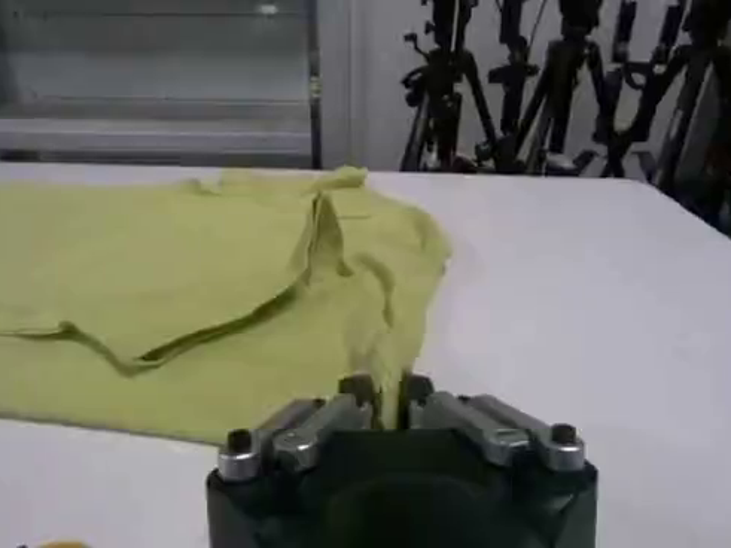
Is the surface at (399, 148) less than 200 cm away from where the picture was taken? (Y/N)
Y
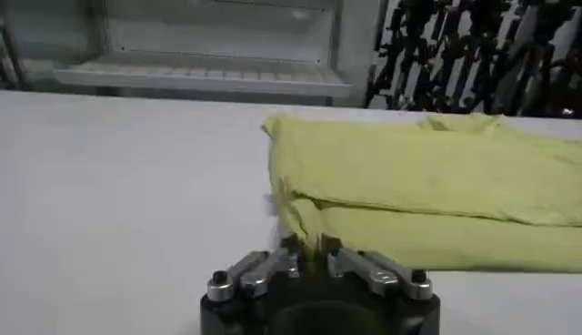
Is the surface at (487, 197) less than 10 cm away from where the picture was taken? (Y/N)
N
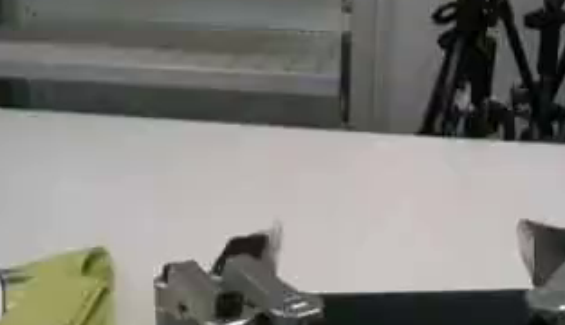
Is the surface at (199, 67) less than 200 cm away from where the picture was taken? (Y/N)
Y
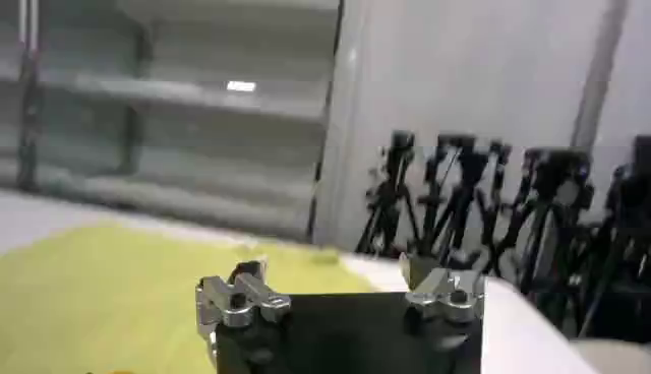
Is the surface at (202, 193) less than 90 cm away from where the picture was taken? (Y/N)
N
